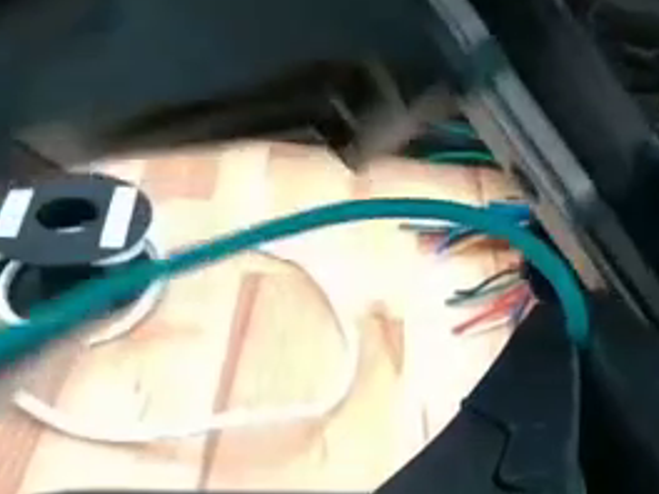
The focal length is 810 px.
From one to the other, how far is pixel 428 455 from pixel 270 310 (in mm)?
329

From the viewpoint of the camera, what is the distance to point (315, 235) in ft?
1.439

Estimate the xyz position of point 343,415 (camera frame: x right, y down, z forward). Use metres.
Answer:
(0.007, 0.070, 0.348)

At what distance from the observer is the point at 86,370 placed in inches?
14.03

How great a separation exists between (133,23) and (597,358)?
60 millimetres

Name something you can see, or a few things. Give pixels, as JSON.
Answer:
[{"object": "white cord", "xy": [228, 417]}, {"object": "teal-green cord", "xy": [557, 263]}, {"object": "lifted stretch", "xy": [190, 260]}]

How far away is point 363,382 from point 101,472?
4.22 inches

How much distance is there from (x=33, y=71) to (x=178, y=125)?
0.021 metres

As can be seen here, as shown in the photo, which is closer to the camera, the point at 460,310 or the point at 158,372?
the point at 158,372

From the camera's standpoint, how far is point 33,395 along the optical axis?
345 millimetres

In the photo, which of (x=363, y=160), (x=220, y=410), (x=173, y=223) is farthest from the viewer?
(x=173, y=223)

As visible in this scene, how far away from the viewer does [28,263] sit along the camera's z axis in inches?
14.09

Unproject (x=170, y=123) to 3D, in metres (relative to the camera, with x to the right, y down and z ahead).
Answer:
(-0.019, -0.015, 0.105)

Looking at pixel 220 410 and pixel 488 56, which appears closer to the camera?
pixel 488 56

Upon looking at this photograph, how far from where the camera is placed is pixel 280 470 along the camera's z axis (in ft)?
1.067

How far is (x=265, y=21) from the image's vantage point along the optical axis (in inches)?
3.32

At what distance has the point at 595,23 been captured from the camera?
457 millimetres

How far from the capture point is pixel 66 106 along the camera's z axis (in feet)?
0.300
